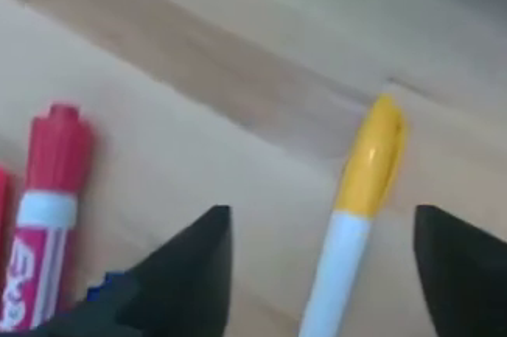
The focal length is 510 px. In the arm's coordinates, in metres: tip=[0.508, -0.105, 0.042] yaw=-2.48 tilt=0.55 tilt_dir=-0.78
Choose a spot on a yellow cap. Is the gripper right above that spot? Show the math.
Yellow cap: pixel (370, 163)
Spot straight below the gripper: (322, 223)
Gap right in the picture ≈ 0.015 m
Gap up in the picture ≈ 0.018 m
Picture right, in the arm's axes = (cos(yaw), sin(yaw)) = (cos(-2.48), sin(-2.48)) = (-0.789, -0.614)
Picture up, in the arm's axes = (-sin(yaw), cos(yaw)) = (0.614, -0.789)
Move = gap right · picture right + gap up · picture up = 0.015 · (-0.789, -0.614) + 0.018 · (0.614, -0.789) = (-0.001, -0.023) m
Goal = tip + move = (0.508, -0.105) + (-0.001, -0.023) = (0.507, -0.128) m
Distance to move = √((-0.001)² + (-0.023)²) = 0.023 m
Lined up (within 0.02 m)? 0.023 ≥ 0.02, so no
